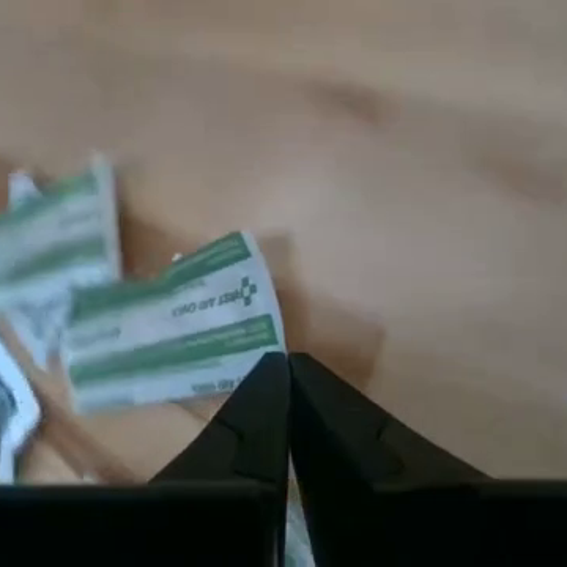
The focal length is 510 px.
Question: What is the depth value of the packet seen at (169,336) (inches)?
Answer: It's roughly 5.3in from the lens.

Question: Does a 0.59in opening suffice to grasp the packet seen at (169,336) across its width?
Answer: nope

